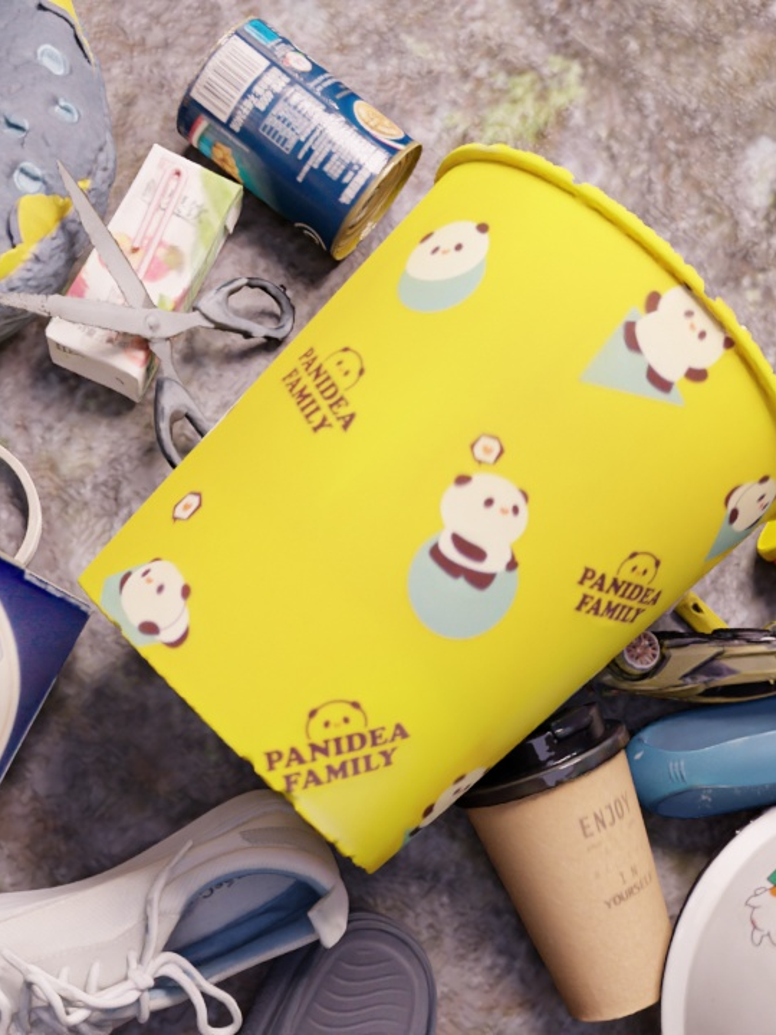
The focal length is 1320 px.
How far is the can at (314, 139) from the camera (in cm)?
69.4
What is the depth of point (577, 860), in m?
0.598
